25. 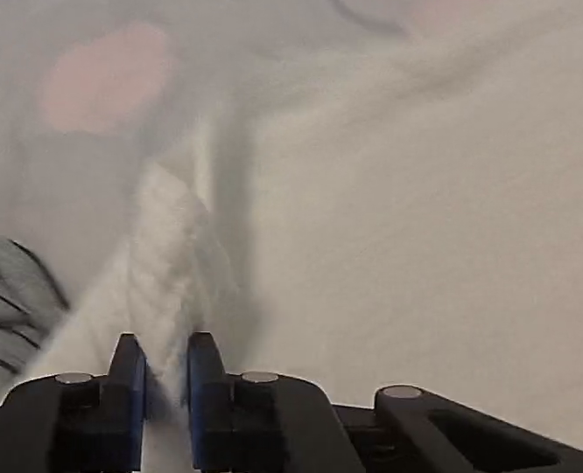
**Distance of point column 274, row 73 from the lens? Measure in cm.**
26.1

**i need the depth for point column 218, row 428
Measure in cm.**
9.9

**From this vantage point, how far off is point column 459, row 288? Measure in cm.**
20.1

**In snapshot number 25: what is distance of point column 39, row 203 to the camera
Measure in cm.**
27.4

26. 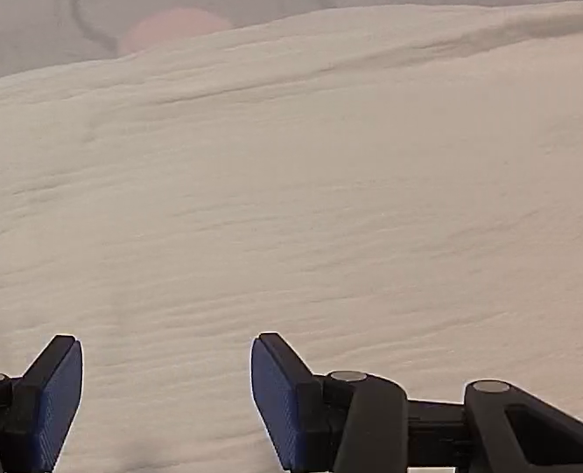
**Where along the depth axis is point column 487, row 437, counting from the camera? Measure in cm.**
8.6

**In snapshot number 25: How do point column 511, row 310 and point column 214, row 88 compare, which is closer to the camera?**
point column 511, row 310

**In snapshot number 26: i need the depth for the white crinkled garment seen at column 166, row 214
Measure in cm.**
30.2

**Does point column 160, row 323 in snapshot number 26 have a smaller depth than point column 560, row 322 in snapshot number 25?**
Nope.

